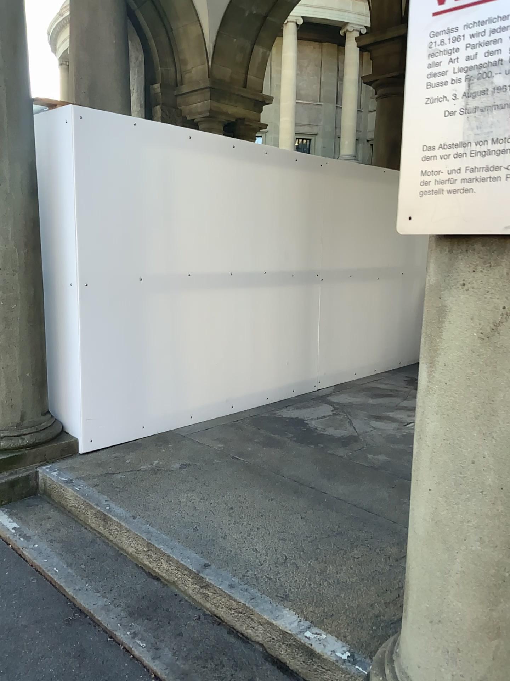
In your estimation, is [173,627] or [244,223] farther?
[244,223]

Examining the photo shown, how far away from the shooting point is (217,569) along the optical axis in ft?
7.81

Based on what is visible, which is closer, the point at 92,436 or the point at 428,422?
the point at 428,422

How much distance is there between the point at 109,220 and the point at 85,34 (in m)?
1.13

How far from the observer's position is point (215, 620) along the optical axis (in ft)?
7.49

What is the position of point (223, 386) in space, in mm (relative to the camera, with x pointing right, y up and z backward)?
(-240, -411, -4410)

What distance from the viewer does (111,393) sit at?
3.68 m

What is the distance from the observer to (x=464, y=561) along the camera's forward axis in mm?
1294

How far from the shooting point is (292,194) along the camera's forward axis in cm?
474

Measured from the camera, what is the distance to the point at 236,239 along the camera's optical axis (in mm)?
4324

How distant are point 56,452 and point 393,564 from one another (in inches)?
84.5

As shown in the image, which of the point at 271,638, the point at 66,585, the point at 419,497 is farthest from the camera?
the point at 66,585

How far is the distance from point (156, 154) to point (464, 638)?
3.24m

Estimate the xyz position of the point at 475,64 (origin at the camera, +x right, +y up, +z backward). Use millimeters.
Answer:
(448, 544, -1142)

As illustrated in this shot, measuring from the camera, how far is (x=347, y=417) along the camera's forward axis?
440 cm

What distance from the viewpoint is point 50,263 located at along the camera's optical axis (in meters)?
3.56

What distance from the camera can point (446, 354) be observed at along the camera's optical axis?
1.29m

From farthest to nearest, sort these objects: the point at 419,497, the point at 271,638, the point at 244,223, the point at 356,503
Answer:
the point at 244,223 > the point at 356,503 > the point at 271,638 > the point at 419,497

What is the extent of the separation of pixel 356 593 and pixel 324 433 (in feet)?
6.07

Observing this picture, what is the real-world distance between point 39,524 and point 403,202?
2.63 metres

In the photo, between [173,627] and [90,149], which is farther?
[90,149]

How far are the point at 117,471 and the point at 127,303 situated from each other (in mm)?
1073

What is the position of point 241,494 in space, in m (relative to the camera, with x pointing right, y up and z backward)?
(-0.07, -0.87, -3.05)
